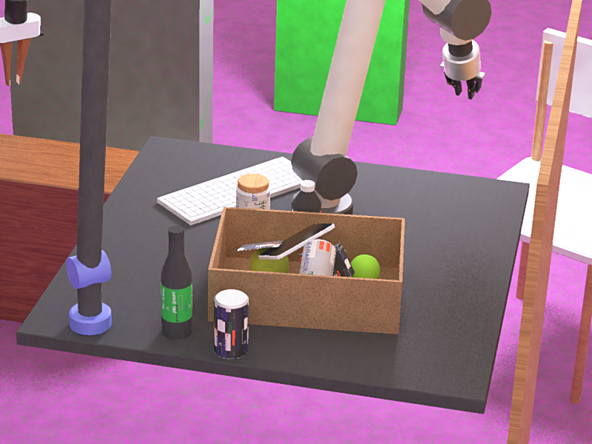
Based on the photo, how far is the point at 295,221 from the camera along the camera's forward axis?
347.1 centimetres

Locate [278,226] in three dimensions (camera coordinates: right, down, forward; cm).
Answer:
(-3.6, 1.0, 348.1)

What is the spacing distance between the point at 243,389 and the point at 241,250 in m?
1.038

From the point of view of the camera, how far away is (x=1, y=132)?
5804mm

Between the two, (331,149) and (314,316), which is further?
(331,149)

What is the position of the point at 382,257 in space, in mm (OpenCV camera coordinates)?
(183, 74, 3497)

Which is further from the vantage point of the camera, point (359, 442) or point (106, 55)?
point (359, 442)

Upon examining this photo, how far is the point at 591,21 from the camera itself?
22.550 ft

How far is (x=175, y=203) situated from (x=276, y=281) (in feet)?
1.736

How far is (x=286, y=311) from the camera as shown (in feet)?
10.762

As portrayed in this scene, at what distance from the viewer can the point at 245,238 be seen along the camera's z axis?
11.485ft

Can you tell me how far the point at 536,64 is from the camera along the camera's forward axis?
21.230ft

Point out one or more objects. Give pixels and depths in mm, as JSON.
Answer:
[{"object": "phone", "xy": [297, 241], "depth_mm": 3359}, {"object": "can", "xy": [231, 324], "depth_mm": 3146}]

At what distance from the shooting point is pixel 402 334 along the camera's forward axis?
129.40 inches

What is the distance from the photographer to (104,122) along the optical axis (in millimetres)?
3006

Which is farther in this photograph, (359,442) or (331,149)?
(359,442)

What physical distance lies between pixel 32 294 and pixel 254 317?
153.1 centimetres

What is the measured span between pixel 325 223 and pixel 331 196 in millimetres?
174
